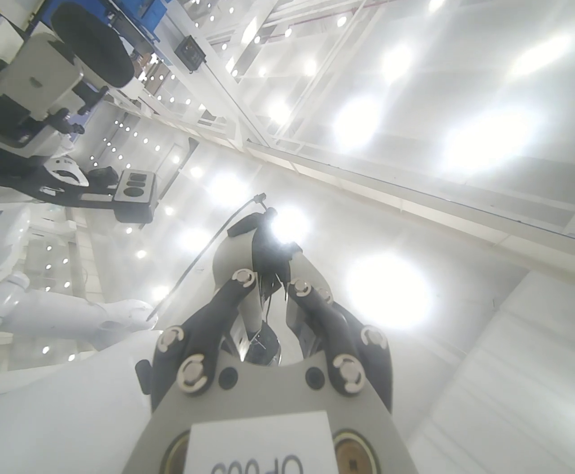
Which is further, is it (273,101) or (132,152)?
(132,152)

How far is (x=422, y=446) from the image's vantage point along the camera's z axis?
4.068 feet

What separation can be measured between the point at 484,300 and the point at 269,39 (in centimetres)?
669.5

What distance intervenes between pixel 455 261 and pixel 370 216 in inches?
39.48

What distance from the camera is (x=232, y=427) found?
53 millimetres

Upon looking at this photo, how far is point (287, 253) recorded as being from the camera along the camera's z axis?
4.85 inches

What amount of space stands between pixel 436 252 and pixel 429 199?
0.657 meters

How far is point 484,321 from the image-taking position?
5.605 feet

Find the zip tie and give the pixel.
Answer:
(211,243)

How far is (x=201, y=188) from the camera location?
510.5 cm

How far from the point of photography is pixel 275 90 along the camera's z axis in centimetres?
430.9

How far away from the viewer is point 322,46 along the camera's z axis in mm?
3834

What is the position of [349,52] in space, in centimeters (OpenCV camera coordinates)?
(124.0, -312.3, 341.2)

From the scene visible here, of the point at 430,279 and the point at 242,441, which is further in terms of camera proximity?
the point at 430,279

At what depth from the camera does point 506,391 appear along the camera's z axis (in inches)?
46.27

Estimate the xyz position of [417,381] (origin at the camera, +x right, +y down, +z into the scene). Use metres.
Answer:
(1.284, 1.327, 1.818)

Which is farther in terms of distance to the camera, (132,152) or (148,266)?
(132,152)

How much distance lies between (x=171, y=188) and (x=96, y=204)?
6.312 metres
